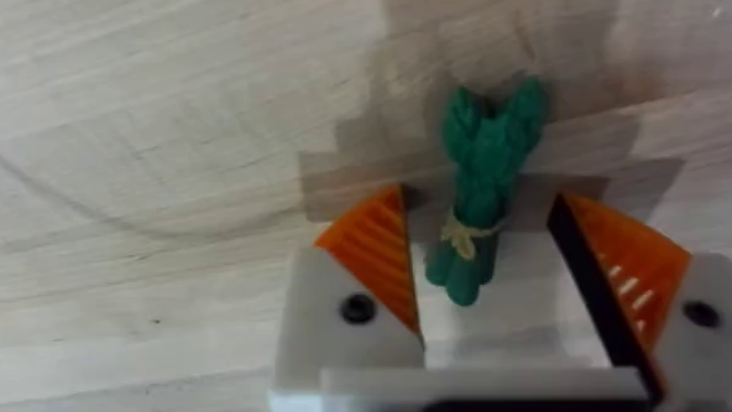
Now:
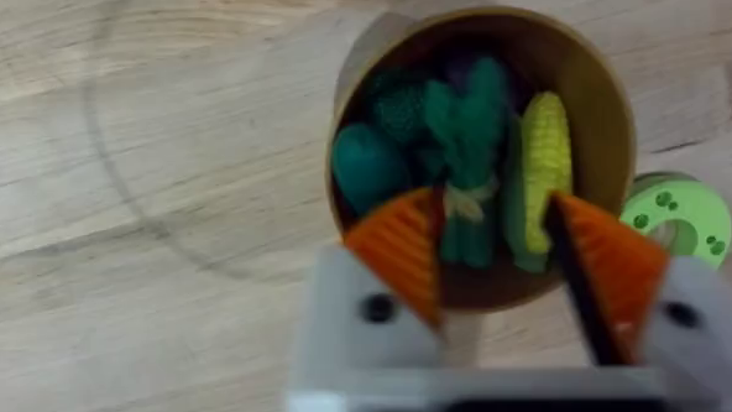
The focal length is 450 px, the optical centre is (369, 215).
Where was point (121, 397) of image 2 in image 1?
[35, 158]
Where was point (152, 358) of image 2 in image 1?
[69, 81]
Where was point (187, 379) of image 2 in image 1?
[147, 127]
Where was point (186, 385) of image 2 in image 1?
[147, 138]
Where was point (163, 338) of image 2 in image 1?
[80, 37]
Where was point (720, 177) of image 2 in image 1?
out of view
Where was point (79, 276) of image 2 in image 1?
out of view
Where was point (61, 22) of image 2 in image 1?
out of view
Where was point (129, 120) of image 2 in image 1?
out of view
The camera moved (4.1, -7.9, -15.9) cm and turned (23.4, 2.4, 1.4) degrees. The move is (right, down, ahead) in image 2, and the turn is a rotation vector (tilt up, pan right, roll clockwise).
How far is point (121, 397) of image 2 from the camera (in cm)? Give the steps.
Match in image 1: (35, 158)
Lens distortion: small
Without the rotation = (35, 158) rotated by (-23.4, -2.4, -1.4) degrees = (-8, 356)
Parallax in x = -8 - 121 = -129 px
Pixels from centre = -8 - 369 = -377 px
Depth = (focal length * move right - pixels from centre * move ahead) / parallax = (450 * 4.1 - (-377) * (-15.9)) / (-129) = (1845 - 5994.3) / (-129) = -4149.3 / (-129) = 32.2 cm
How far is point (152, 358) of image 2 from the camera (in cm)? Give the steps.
Match in image 1: (69, 81)
Lens distortion: small
Without the rotation = (69, 81) rotated by (-23.4, -2.4, -1.4) degrees = (50, 275)
Parallax in x = 50 - 152 = -102 px
Pixels from centre = 50 - 369 = -319 px
Depth = (focal length * move right - pixels from centre * move ahead) / parallax = (450 * 4.1 - (-319) * (-15.9)) / (-102) = (1845 - 5072.1) / (-102) = -3227.1 / (-102) = 31.6 cm
